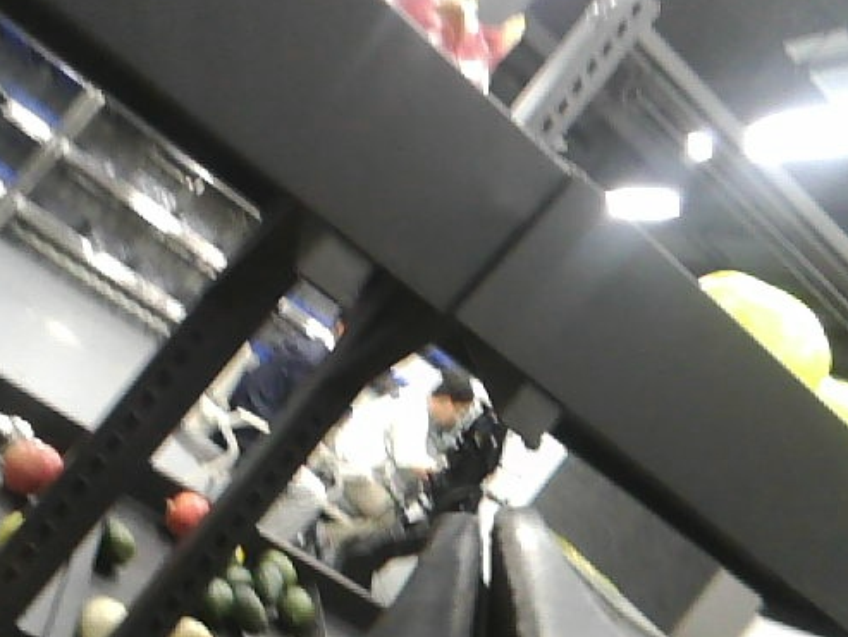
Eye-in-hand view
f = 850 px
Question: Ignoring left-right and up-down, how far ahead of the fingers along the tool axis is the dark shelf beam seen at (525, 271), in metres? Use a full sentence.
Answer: The fingertips would come level with the dark shelf beam seen at (525, 271) after a forward move of 0.323 m.

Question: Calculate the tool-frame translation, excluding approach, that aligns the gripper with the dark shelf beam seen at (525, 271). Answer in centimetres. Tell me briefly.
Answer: Go 2.6 cm to the right and 4.9 cm down.

